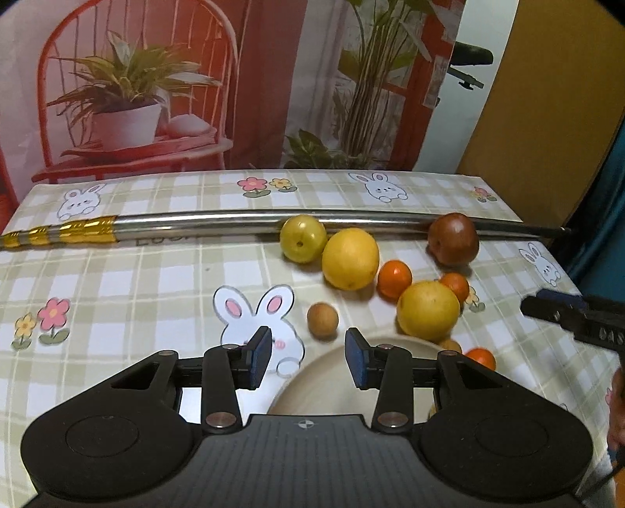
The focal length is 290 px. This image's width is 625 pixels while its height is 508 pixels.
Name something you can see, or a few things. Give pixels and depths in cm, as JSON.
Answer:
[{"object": "pale plate", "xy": [324, 385], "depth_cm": 20.3}, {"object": "green-yellow fruit", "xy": [303, 238], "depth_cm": 27.4}, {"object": "dark red-brown fruit", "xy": [453, 238], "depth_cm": 30.2}, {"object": "long metal pole", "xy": [219, 225], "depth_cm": 29.4}, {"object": "desk", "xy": [137, 281], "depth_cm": 24.9}, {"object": "small brown fruit", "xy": [322, 321], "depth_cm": 23.4}]

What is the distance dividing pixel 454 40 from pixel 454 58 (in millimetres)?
229

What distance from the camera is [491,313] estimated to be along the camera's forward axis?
293 mm

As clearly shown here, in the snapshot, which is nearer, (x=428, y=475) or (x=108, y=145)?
(x=428, y=475)

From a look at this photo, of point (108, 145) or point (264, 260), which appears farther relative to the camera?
point (108, 145)

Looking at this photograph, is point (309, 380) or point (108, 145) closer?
point (309, 380)

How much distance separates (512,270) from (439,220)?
16.5cm

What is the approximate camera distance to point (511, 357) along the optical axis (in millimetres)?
253

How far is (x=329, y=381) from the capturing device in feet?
0.67

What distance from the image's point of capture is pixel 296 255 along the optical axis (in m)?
0.28

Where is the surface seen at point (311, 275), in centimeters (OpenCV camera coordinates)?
(0.5, 1.1, 29.3)

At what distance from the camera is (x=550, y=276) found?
0.37 meters

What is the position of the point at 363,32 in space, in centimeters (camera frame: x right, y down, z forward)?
(11.5, -47.0, 44.5)

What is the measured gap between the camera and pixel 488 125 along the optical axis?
50.7 centimetres

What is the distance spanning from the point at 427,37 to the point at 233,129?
0.50 meters

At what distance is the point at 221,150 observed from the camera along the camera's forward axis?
56.5 centimetres

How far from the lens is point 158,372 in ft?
0.25

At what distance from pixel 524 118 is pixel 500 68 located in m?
0.12
